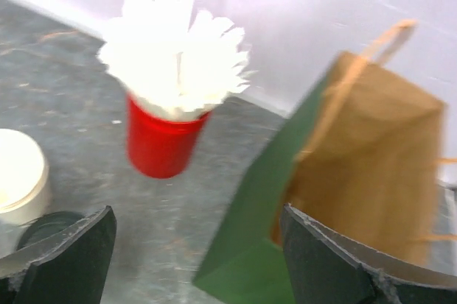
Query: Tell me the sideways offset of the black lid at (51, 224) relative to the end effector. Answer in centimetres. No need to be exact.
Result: It's 15 cm to the left.
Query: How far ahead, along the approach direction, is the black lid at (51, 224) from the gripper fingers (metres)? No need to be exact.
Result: 0.08 m forward.
